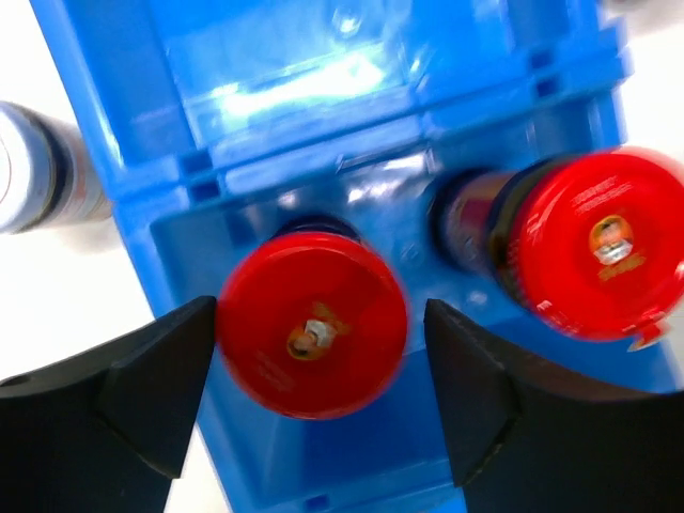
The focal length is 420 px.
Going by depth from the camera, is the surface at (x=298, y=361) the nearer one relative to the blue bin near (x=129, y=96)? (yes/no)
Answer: yes
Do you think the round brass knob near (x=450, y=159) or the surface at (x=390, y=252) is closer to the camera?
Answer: This photo doesn't show any round brass knob.
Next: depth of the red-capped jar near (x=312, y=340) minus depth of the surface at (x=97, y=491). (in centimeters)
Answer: Along the optical axis, the red-capped jar near (x=312, y=340) is offset behind the surface at (x=97, y=491) by 5.8 centimeters.
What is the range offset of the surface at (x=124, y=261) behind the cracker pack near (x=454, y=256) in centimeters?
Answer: I can't see the cracker pack here.
